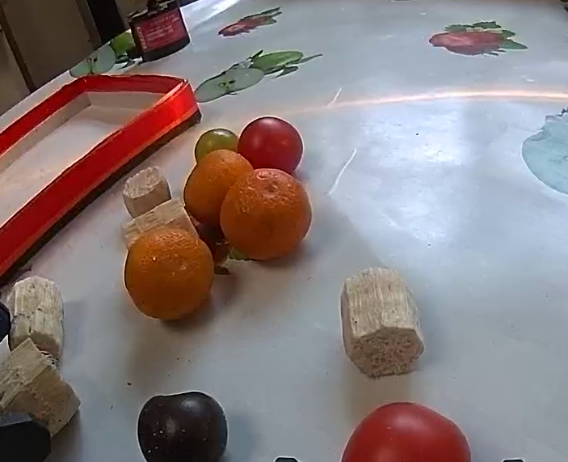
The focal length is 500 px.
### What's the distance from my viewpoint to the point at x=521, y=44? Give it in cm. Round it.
33 cm or so.

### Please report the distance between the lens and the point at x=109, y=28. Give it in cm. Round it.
192 cm.

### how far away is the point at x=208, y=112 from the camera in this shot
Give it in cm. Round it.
35 cm or so.

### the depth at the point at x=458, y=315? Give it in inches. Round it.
That's 6 in.

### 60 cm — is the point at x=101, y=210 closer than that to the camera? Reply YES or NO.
YES

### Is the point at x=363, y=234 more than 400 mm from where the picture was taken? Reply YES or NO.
NO

